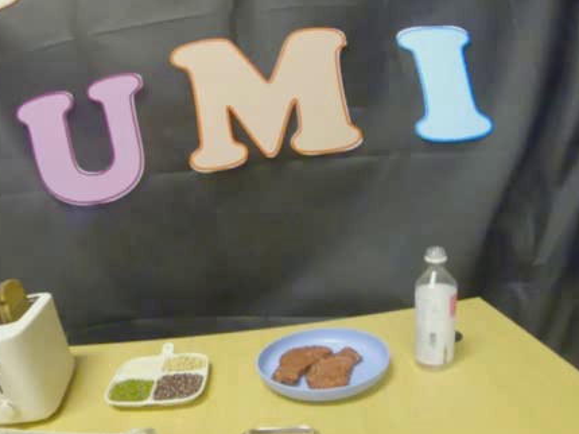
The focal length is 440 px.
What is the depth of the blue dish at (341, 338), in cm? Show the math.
Real span ≈ 20.2 cm
Edges: (257, 370), (388, 360)
Span in pixels = √((388 - 257)² + (370 - 360)²) = 131 px
Depth = focal length × real span / span in pixels = 440 × 20.2 / 131 = 67.8 cm
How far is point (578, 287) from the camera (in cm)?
89.1
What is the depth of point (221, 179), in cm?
85.9
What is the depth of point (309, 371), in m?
0.645
